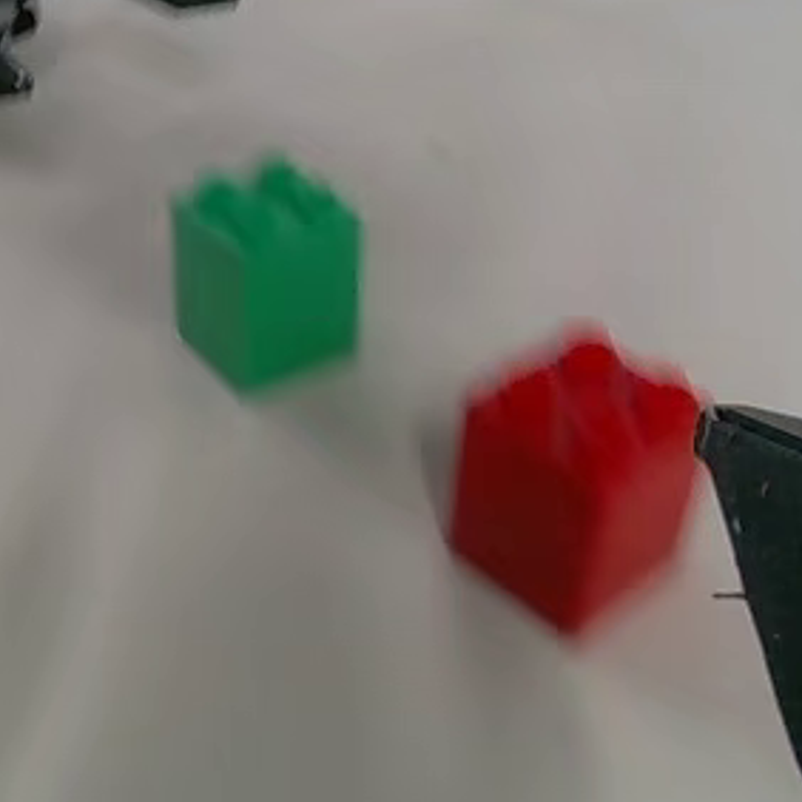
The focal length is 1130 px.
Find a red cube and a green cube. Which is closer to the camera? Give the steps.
Red cube: at (578, 447), depth ≈ 18.1 cm
Green cube: at (268, 240), depth ≈ 23.6 cm
Comparison: 18.1 < 23.6
Answer: red cube
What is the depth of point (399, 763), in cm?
17.6
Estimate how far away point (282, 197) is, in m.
0.250
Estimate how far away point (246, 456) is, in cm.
23.6
